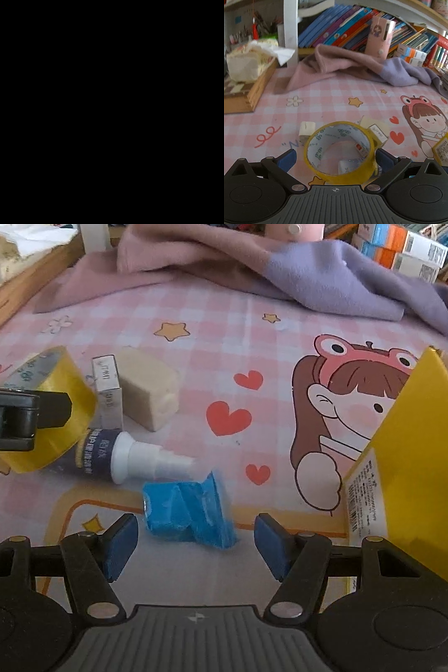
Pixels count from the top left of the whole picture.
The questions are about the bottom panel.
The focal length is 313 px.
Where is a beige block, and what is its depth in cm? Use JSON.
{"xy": [150, 393], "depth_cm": 19.7}
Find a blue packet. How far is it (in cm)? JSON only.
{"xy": [187, 516], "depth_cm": 16.9}
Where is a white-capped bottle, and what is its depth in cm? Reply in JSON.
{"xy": [120, 455], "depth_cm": 18.0}
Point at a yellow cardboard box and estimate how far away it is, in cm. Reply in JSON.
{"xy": [426, 469], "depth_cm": 10.3}
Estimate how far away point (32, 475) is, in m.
0.205
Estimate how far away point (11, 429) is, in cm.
9.3
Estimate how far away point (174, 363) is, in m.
0.271
